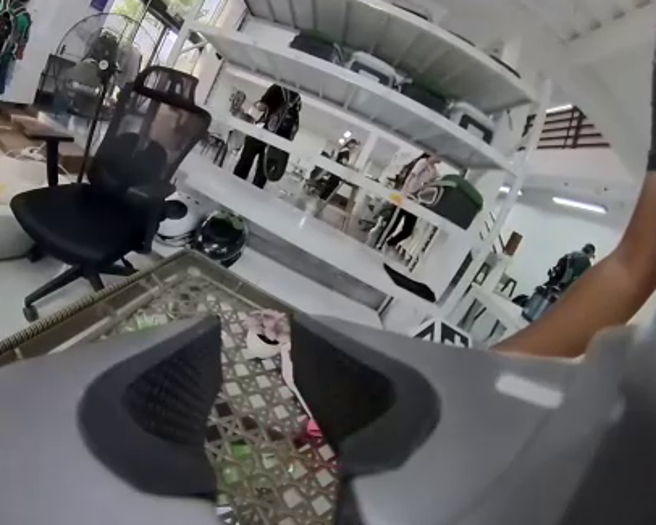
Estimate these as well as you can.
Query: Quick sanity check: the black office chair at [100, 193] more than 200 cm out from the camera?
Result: No
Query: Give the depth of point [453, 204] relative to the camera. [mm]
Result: 1220
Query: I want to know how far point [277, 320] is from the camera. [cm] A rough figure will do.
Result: 41
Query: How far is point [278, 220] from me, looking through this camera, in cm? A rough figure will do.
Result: 128
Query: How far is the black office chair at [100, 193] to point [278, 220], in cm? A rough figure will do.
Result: 92
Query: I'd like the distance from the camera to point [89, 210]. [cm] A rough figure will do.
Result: 65
